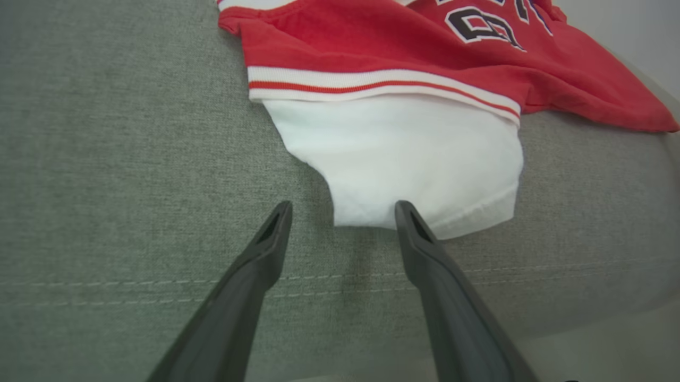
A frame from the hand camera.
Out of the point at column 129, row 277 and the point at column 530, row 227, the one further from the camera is the point at column 530, row 227.
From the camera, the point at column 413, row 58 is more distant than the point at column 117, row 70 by five centimetres.
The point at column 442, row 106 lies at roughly fourteen centimetres from the camera.
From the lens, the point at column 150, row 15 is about thirteen centimetres away.
